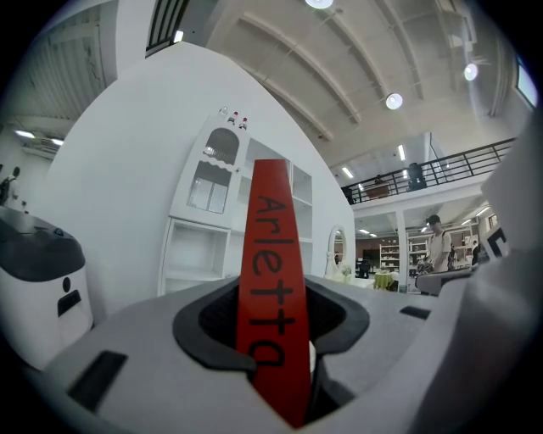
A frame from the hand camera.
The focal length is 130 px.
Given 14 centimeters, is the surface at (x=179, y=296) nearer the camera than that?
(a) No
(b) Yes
(b) Yes
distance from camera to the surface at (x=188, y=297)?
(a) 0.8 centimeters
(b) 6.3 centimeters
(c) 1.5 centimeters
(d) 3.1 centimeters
(b) 6.3 centimeters
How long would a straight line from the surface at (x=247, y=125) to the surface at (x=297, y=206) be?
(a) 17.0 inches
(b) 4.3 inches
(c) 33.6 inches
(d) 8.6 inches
(c) 33.6 inches
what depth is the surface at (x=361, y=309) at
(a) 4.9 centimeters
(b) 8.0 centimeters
(a) 4.9 centimeters
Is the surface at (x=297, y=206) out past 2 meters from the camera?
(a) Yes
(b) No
(b) No
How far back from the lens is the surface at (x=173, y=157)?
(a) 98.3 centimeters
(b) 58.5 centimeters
(b) 58.5 centimeters
